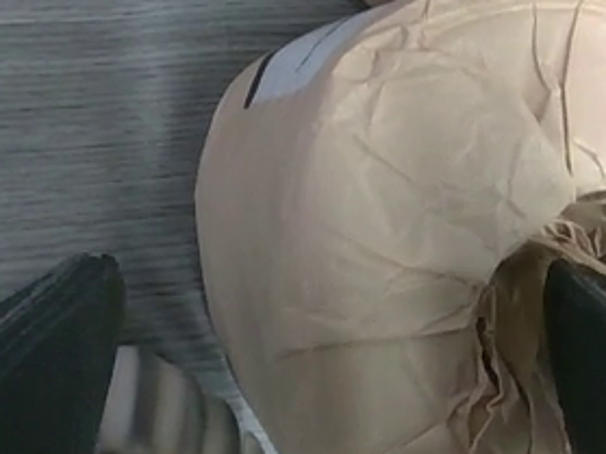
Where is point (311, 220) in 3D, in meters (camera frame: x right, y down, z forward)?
(0.001, -0.001, 0.117)

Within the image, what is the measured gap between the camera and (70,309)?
0.124m

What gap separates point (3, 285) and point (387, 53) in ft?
0.469

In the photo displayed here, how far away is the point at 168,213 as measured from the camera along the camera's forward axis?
0.750 feet

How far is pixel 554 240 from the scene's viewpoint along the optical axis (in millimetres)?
128

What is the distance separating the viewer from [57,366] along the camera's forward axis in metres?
0.120

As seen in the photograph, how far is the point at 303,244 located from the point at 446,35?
1.36 inches

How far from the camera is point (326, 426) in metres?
0.121

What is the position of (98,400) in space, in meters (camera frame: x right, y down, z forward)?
(-0.033, 0.028, 0.141)

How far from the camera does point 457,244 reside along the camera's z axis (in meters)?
0.116

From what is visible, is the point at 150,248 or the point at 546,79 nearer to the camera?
the point at 546,79

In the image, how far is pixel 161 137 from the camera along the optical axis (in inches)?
8.87

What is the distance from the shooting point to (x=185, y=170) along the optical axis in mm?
228

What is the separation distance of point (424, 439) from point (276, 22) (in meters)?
0.139

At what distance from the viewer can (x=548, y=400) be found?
124 mm

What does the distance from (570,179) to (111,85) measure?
0.457ft

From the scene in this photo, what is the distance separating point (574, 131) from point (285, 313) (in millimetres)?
47

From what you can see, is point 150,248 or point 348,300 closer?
point 348,300

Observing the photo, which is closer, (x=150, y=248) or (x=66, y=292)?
(x=66, y=292)

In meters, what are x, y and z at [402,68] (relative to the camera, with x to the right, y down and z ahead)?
(0.014, -0.022, 0.115)

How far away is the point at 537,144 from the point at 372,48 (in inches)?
1.03
